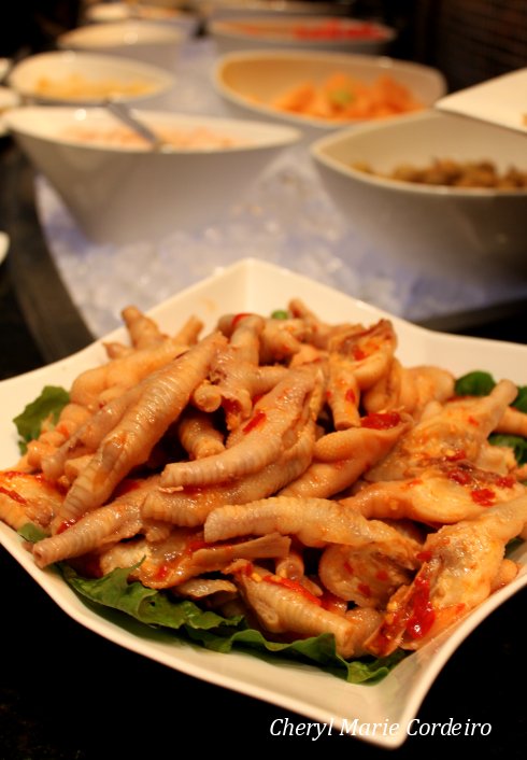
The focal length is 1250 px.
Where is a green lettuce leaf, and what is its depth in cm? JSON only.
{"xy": [218, 625], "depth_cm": 66.7}
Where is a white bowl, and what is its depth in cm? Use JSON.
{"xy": [143, 172], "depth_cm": 103.4}
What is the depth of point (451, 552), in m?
0.670
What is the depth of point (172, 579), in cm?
67.0
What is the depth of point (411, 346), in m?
0.846
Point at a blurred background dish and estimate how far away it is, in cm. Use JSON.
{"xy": [323, 86], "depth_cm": 138.6}
